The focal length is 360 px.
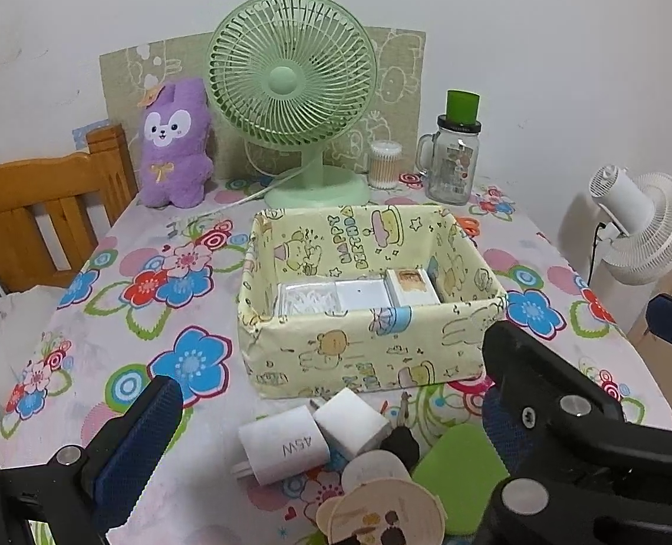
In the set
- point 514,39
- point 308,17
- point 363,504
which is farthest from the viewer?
point 514,39

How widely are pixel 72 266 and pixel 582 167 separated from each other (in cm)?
125.8

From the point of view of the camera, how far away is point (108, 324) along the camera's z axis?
352mm

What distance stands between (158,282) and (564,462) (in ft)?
1.474

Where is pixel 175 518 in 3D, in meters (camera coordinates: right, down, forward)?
(-0.115, 0.178, 0.199)

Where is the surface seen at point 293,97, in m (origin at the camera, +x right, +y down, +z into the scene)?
(-0.050, -0.207, 0.390)

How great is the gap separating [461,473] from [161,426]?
22.4 cm

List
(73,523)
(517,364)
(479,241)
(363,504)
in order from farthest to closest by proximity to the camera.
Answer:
1. (479,241)
2. (363,504)
3. (517,364)
4. (73,523)

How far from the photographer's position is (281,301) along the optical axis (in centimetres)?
35.8

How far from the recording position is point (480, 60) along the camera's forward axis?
568 mm

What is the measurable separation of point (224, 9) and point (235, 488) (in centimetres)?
66.5

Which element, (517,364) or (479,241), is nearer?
(517,364)

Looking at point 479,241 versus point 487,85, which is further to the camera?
point 487,85

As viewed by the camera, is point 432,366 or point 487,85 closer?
point 432,366

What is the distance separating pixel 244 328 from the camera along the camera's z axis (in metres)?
0.228

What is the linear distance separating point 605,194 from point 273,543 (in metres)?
0.804

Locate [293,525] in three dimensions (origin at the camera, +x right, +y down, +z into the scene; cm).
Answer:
(-2.9, 17.5, 20.5)

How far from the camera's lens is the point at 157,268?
43.7cm

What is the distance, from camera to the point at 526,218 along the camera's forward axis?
1.826 ft

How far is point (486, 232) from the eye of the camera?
0.515m

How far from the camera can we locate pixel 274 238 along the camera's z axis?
36.0 cm

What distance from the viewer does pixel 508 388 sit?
79 mm

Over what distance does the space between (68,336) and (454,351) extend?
40.7cm
